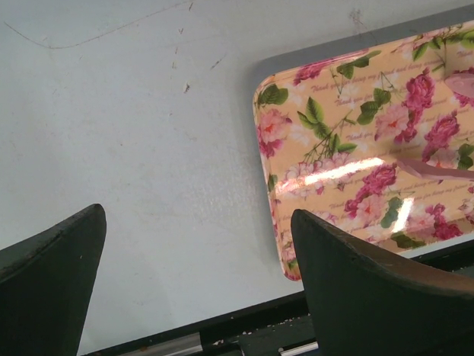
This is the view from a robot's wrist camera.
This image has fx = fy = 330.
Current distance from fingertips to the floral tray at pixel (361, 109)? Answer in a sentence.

The floral tray at pixel (361, 109) sits 22.0 centimeters from the gripper's fingertips.

